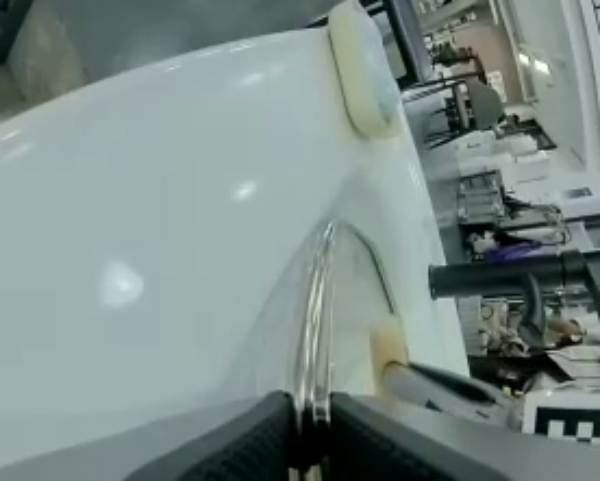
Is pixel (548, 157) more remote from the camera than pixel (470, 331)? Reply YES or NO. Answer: YES.
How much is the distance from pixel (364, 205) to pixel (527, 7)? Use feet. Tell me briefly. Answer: roughly 18.4 feet
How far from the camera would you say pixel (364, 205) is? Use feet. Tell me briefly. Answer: Maybe 0.8 feet.
